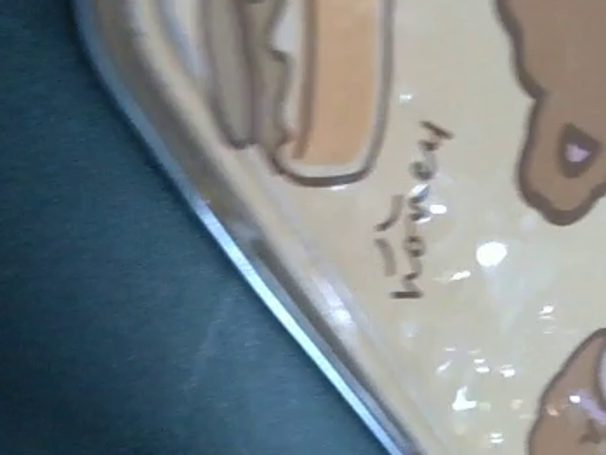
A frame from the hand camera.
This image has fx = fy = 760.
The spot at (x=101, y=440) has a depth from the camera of 9 centimeters.
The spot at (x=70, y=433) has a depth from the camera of 9 centimeters.
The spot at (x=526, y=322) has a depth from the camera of 12 centimeters.
